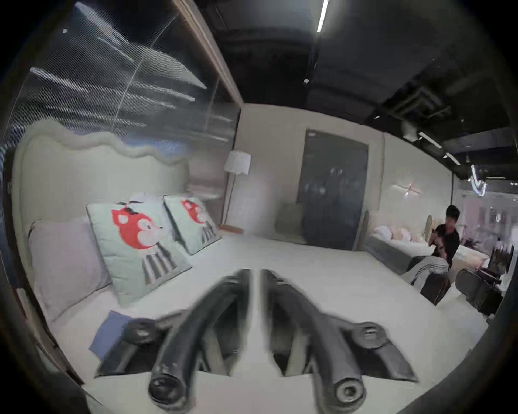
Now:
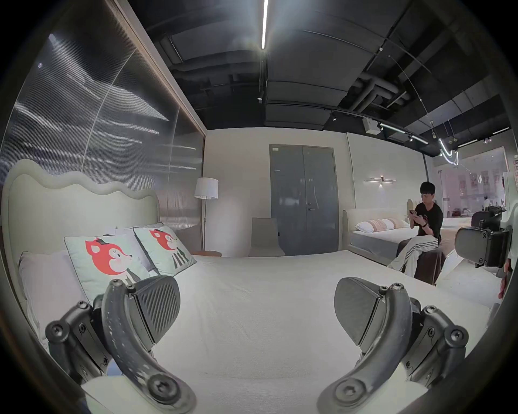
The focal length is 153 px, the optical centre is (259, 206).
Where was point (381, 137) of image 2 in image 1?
[416, 145]
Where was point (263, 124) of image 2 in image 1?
[303, 106]
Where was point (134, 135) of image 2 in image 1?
[171, 99]
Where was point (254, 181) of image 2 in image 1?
[285, 163]
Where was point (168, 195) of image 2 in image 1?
[198, 164]
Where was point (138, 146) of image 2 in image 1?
[173, 112]
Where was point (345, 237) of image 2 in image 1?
[362, 237]
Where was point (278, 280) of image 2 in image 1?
[304, 271]
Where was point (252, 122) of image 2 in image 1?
[292, 102]
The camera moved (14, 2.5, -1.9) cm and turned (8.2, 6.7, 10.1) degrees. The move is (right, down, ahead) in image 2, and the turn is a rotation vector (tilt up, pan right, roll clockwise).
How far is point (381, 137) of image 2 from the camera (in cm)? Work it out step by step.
Same point in image 1: (416, 145)
Lens distortion: too large to triangulate
Depth: about 310.8 cm
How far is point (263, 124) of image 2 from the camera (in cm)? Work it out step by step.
Same point in image 1: (303, 106)
Lens distortion: too large to triangulate
Depth: about 305.3 cm
